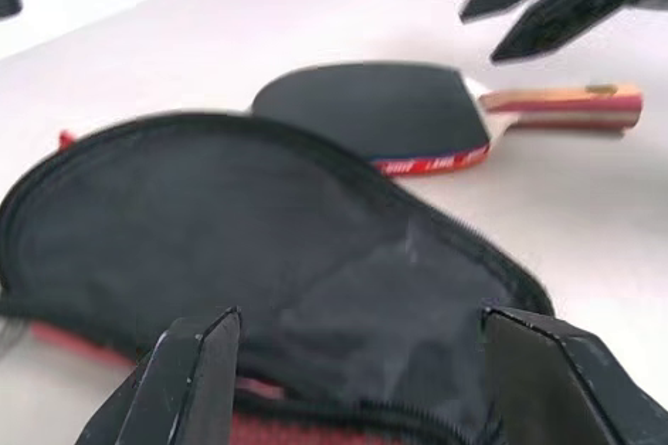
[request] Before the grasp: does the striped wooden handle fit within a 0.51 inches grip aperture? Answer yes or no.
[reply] No
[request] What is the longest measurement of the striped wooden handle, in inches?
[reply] Measured along its longest side, the striped wooden handle is about 3.8 inches.
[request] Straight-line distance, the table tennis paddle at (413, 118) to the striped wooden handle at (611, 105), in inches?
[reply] The actual distance between the table tennis paddle at (413, 118) and the striped wooden handle at (611, 105) is close to 5.0 inches.
